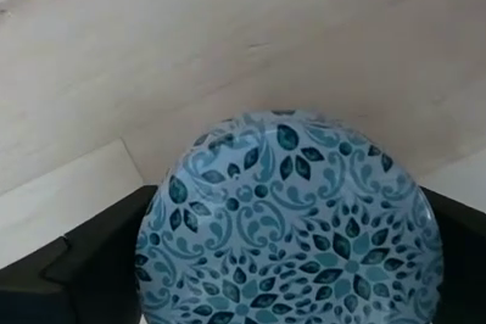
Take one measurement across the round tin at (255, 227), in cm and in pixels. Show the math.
Real size ≈ 5.8 cm
Opposite edges: (140, 227), (437, 227)
Size in pixels = 437 - 140 = 297 px
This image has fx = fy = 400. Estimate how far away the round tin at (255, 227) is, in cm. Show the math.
Depth = focal length * real size / size in pixels = 400 * 5.8 / 297 = 7.8 cm
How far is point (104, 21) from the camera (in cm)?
10.5
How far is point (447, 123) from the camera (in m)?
0.107
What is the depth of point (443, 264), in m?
0.080
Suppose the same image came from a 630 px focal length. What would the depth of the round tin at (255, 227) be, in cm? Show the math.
Depth = focal length * real size / size in pixels = 630 * 5.8 / 297 = 12.3 cm
